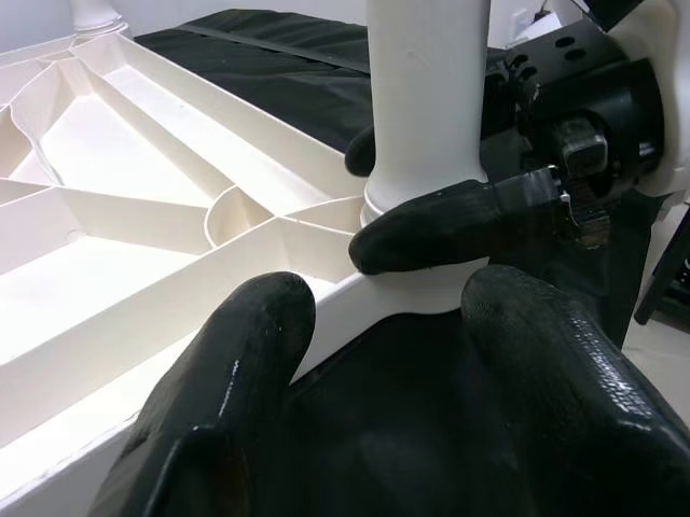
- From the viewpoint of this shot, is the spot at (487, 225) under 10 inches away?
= Yes.
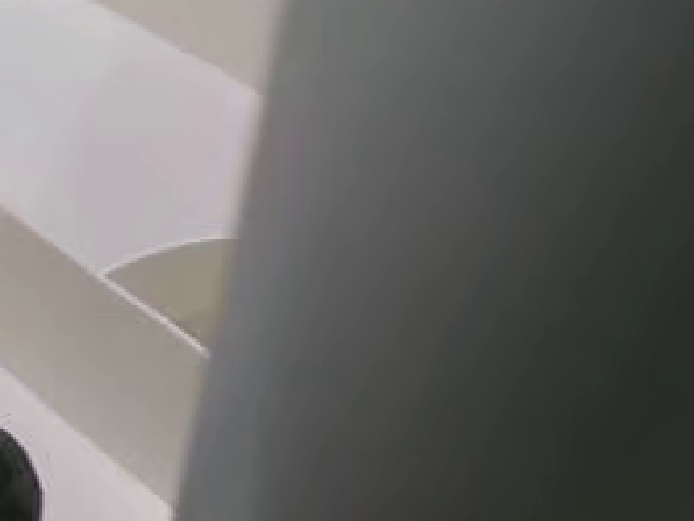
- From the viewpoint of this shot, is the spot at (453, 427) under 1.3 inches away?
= No.
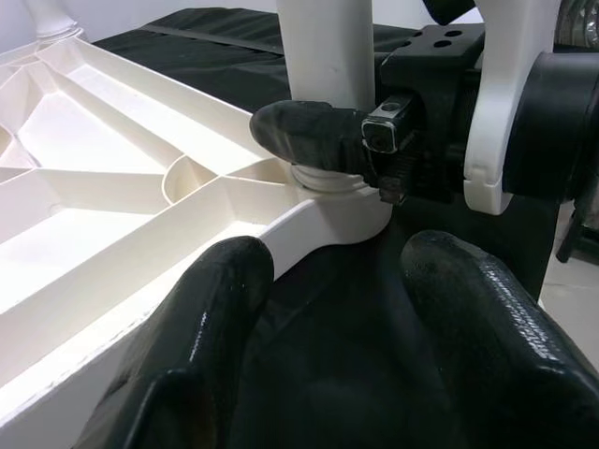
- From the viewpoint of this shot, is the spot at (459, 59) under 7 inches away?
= Yes.
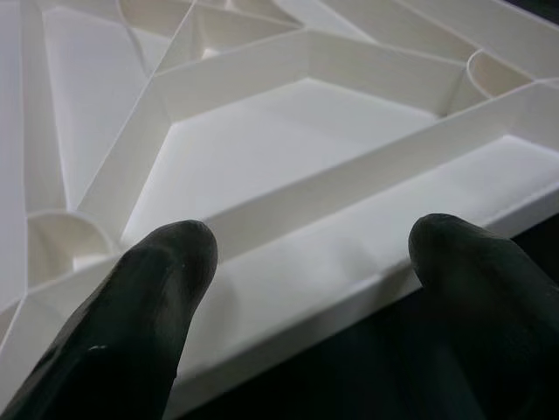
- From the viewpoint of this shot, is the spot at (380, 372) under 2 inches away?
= No.
